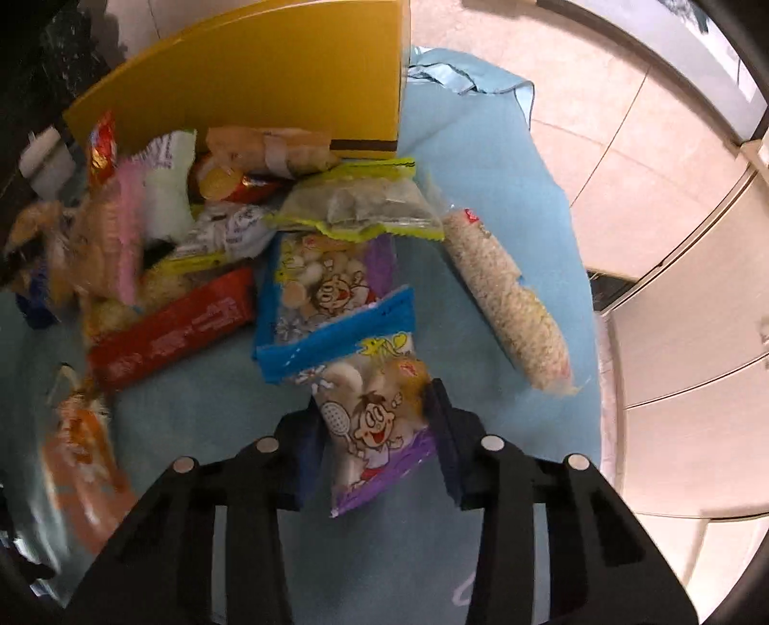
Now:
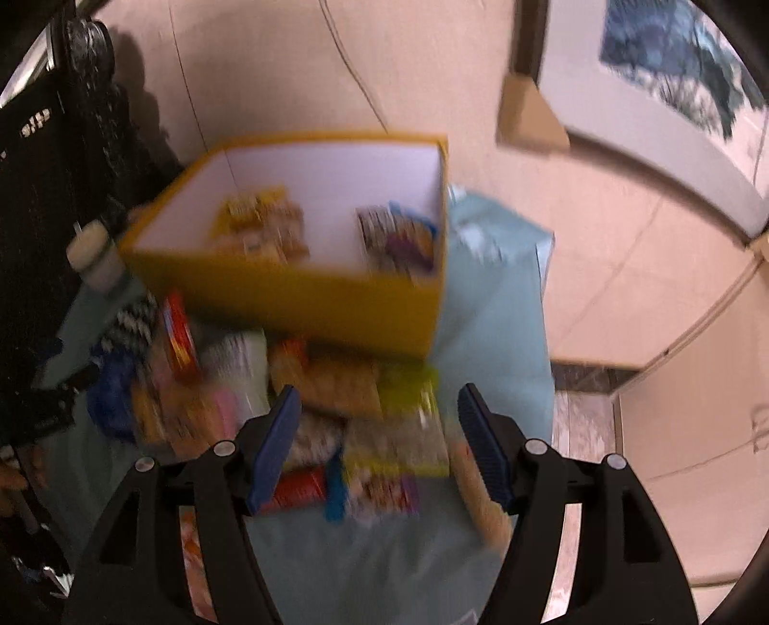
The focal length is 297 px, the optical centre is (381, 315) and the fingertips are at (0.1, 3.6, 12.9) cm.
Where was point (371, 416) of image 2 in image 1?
[319, 179]
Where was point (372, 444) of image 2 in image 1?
[318, 208]
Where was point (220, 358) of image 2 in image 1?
[140, 159]
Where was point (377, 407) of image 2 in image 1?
[327, 164]
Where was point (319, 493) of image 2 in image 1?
[242, 312]
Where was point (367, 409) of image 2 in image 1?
[313, 168]
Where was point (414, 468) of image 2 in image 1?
[388, 230]
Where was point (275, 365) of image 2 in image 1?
[206, 165]
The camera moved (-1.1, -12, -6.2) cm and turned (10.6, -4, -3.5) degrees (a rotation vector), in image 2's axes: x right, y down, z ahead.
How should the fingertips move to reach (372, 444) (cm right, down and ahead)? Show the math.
Same point in image 1: (318, 208)
Lens distortion: too large to triangulate
Estimated depth: about 20.1 cm
Right of the camera: about -0.7 cm
Down from the camera: about 9.4 cm
From the fingertips = (right, down, depth) - fingertips = (-0.7, 9.4, 20.1) - (0.1, 3.6, 12.9) = (-0.8, 5.8, 7.2) cm
Would the fingertips close on that exact spot? no
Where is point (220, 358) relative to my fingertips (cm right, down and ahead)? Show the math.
Same point in image 1: (140, 159)
Lens distortion: too large to triangulate
Estimated depth: about 21.1 cm
Right of the camera: about -12.9 cm
Down from the camera: about 3.5 cm
From the fingertips = (right, down, depth) - fingertips = (-12.9, 3.5, 21.1) - (0.1, 3.6, 12.9) = (-13.0, -0.1, 8.2) cm
Would the fingertips close on that exact spot? no
